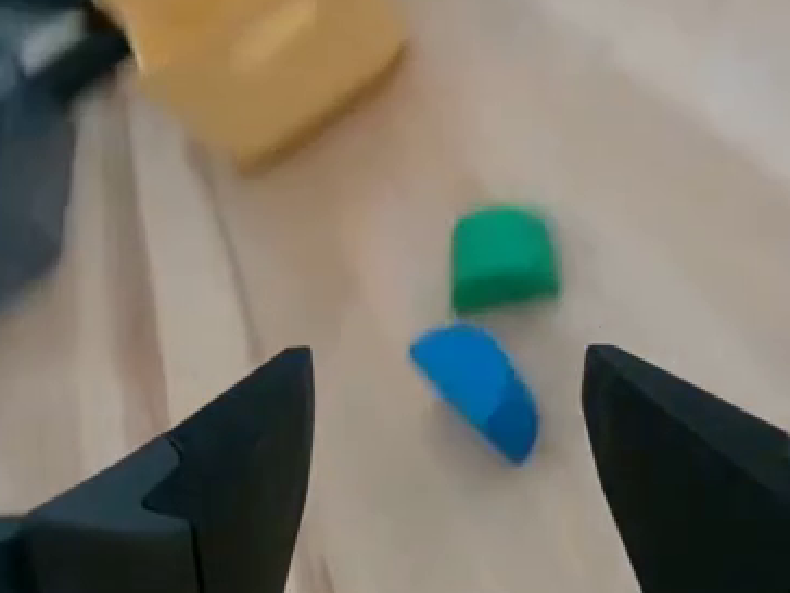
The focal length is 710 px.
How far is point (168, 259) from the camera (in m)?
0.35
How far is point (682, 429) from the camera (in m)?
0.08
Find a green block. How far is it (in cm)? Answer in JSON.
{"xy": [502, 246], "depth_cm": 23.5}
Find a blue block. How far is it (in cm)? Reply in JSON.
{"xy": [459, 357], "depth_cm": 20.3}
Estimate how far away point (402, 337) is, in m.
0.26
